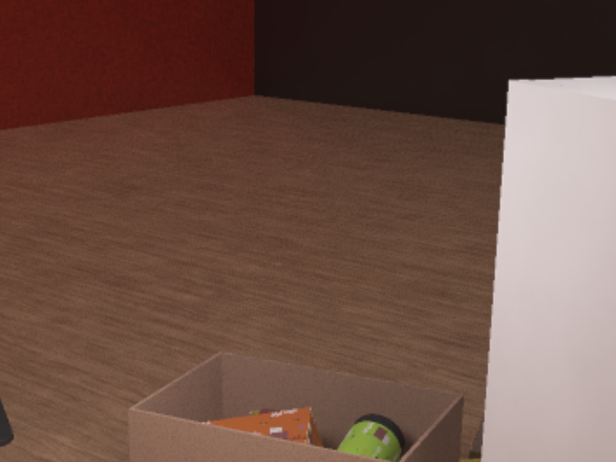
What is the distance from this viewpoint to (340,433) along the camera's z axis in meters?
1.298

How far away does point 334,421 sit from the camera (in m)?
1.297

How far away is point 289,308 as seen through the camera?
2.076 meters

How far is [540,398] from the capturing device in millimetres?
901

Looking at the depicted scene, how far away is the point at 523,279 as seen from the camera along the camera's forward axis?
0.911m

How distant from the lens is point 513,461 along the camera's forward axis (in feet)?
3.091

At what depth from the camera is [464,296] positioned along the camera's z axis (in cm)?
216.8
